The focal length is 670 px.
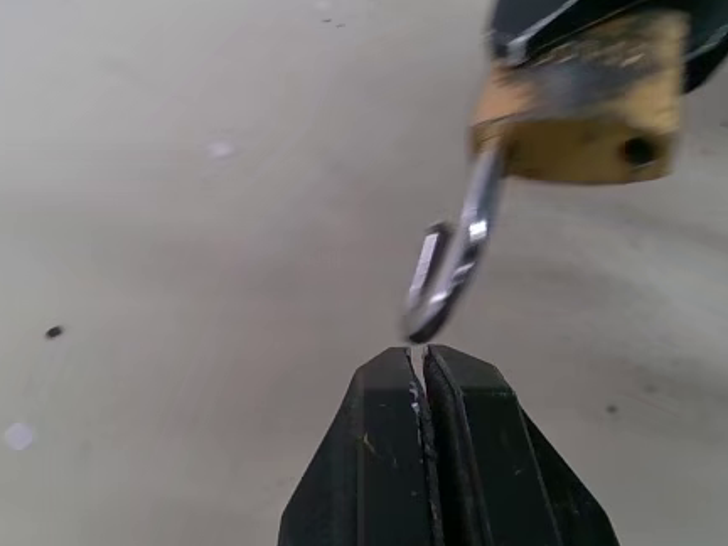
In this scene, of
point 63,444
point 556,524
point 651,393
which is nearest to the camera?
point 556,524

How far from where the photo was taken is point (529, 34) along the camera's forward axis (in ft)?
0.287

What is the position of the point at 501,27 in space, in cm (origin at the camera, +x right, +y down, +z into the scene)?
(1.8, -3.2, 9.0)

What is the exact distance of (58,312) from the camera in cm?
14.0

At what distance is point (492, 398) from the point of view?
7.6 cm

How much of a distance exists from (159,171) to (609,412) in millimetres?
124

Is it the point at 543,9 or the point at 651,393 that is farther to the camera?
the point at 651,393

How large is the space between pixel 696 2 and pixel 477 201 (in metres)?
0.043

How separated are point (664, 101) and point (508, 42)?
0.069 ft

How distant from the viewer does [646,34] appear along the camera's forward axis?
0.285 ft

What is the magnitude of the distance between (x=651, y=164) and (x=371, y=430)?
0.161 ft

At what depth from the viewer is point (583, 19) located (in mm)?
89

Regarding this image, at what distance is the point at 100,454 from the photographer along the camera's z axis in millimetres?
121

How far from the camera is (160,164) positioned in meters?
0.174

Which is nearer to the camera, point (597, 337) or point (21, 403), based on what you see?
point (21, 403)

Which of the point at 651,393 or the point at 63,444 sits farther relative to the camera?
the point at 651,393

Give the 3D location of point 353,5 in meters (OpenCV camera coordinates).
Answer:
(-0.004, -0.094, 0.239)

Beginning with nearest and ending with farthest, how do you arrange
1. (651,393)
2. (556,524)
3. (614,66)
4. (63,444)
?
(556,524)
(614,66)
(63,444)
(651,393)

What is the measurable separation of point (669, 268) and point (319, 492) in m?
0.137

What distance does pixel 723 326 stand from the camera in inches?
6.45

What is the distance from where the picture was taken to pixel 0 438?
0.120 meters

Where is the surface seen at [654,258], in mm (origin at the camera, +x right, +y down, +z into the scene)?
(75, -4, 174)
